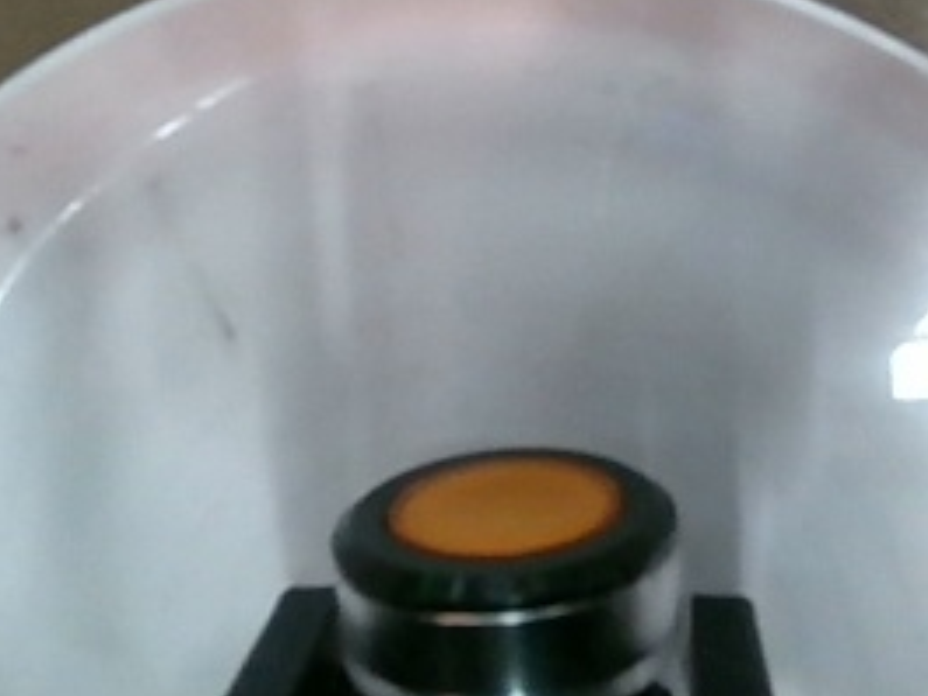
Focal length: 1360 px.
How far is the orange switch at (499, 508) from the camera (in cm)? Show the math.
True size ≈ 2.4 cm
Opposite edges: (383, 518), (623, 498)
Size in pixels = sqrt((623 - 383)^2 + (518 - 498)^2) = 241 px
Distance = focal length * true size / size in pixels = 1360 * 2.4 / 241 = 13.5 cm
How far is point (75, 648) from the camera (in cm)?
16.3
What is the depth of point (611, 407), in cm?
15.5
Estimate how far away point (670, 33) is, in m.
0.14
